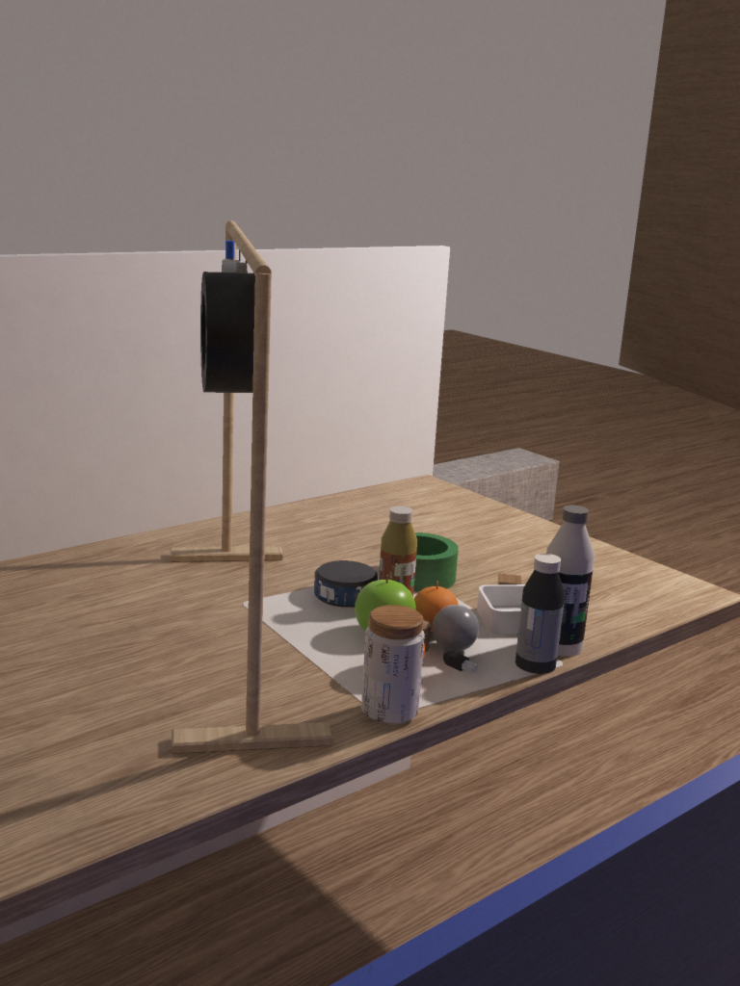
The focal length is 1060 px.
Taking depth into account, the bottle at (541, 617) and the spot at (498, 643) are 0.11 m apart.
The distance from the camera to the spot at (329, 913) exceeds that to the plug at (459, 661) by 0.53 m.
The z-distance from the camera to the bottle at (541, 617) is 1.22 m.
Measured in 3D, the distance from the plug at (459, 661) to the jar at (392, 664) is 0.17 m.
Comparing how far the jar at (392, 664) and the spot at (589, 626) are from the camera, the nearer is the jar at (392, 664).
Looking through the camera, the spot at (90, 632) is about 1.28 m away.
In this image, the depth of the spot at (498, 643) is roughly 1.31 m.
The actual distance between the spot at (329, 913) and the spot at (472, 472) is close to 1.90 m.
